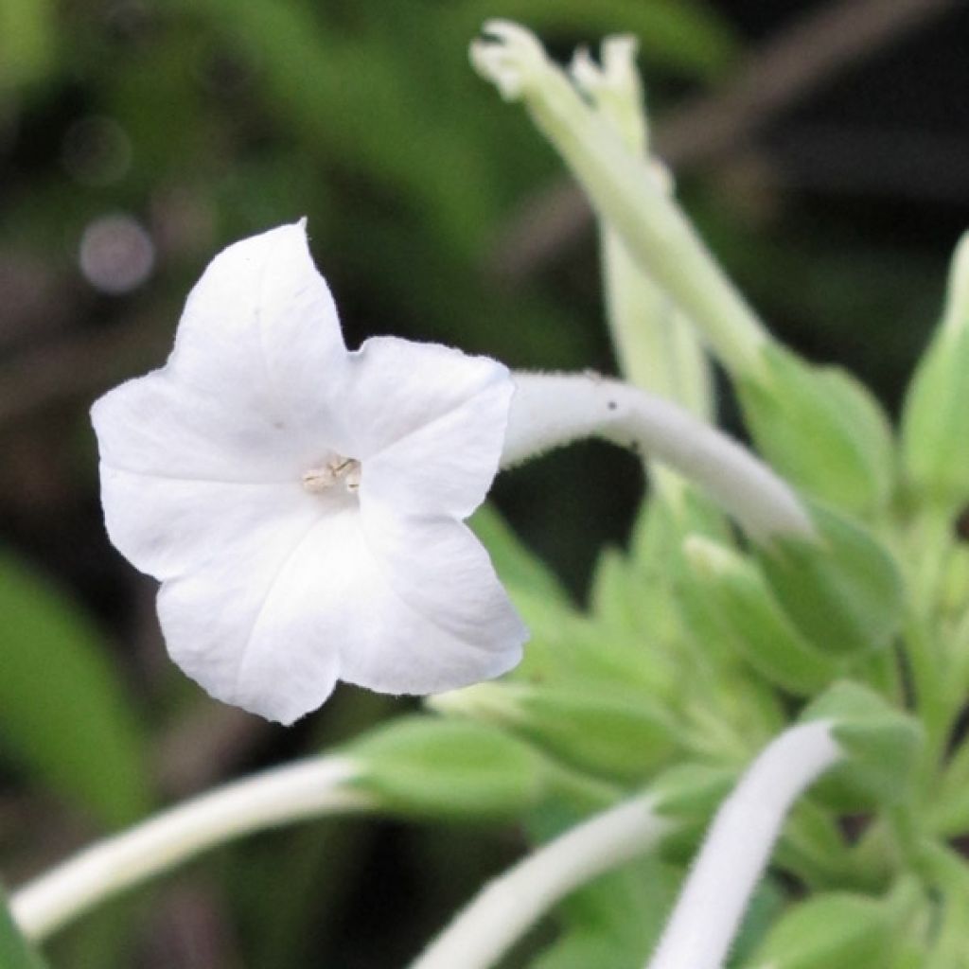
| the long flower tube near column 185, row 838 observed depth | 20 centimeters |
